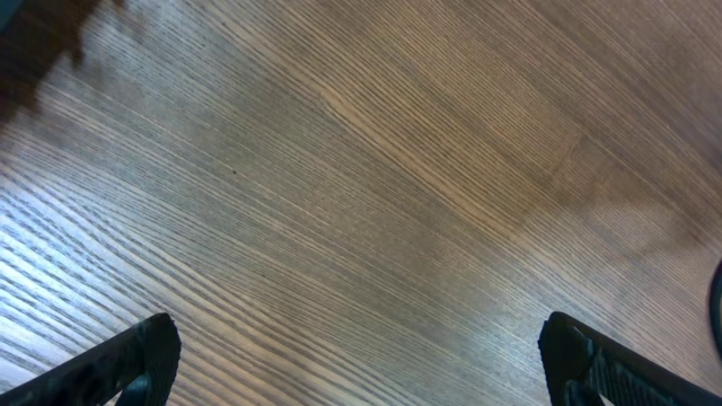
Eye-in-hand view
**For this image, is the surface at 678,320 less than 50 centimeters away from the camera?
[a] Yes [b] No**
a

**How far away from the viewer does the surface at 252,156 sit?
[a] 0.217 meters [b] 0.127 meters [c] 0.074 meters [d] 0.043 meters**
a

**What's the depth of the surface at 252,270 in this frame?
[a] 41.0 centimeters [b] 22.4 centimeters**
b

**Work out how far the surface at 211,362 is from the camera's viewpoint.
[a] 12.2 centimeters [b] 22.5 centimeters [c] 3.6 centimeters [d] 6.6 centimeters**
b

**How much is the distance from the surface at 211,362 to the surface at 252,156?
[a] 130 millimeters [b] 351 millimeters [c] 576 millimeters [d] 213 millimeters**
a

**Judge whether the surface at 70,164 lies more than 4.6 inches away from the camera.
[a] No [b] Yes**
b

